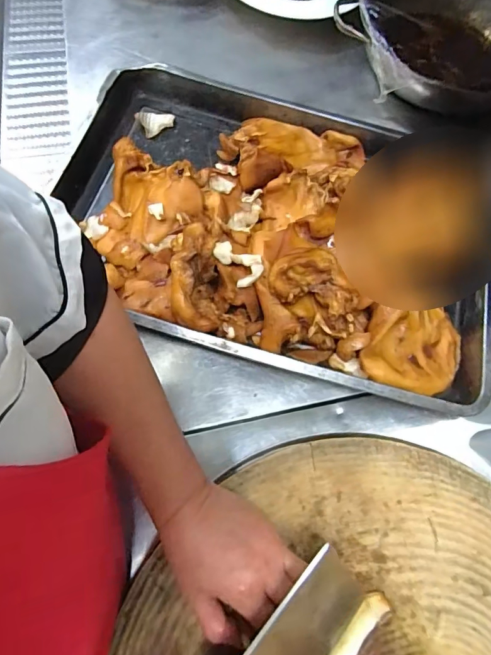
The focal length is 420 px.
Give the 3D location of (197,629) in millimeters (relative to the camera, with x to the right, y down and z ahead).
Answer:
(-39, 250, 374)

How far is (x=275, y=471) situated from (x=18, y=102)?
2.027m

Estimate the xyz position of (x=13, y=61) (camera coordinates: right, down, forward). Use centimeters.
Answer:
(-109.6, -125.9, 189.5)

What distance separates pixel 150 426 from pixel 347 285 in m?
0.255

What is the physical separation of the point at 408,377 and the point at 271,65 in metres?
0.587

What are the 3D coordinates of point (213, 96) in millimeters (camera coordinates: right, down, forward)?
(-50, -364, 632)

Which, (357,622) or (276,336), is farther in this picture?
(276,336)

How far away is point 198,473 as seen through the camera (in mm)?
360

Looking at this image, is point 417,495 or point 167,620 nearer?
point 167,620

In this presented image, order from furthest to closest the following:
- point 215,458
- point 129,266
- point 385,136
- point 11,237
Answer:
point 385,136, point 129,266, point 215,458, point 11,237

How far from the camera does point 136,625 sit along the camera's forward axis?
1.210 feet

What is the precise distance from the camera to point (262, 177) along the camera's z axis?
0.559 m

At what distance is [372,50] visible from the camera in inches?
25.01

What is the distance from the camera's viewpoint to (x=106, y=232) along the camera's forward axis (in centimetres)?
55.8

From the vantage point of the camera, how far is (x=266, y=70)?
70.8 cm

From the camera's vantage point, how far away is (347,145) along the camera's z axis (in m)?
0.616

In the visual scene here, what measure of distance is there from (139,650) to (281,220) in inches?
18.41

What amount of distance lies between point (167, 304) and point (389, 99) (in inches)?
20.23

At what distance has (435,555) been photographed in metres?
0.405

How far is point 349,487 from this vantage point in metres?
0.415

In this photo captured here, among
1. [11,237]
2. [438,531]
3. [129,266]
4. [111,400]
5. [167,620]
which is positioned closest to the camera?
[11,237]

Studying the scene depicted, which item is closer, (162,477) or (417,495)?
(162,477)

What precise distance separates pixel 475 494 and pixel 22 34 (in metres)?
2.605
